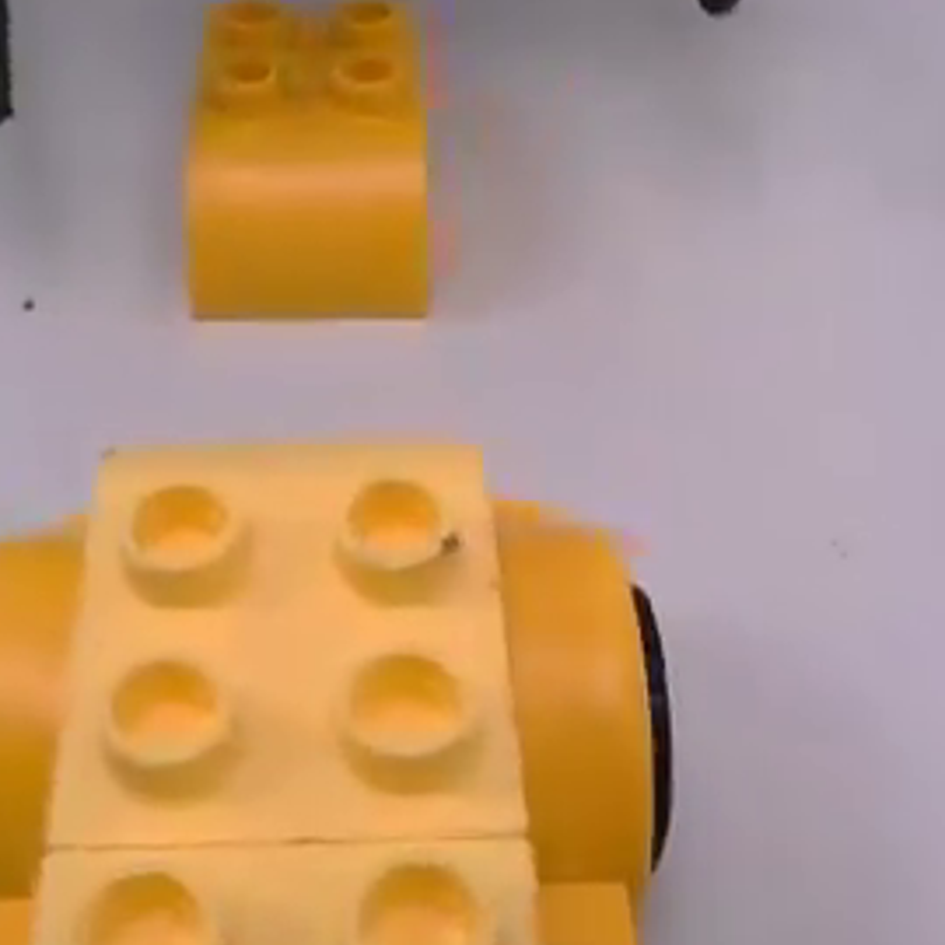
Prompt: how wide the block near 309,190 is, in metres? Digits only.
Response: 0.031

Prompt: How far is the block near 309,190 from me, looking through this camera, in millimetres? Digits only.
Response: 175

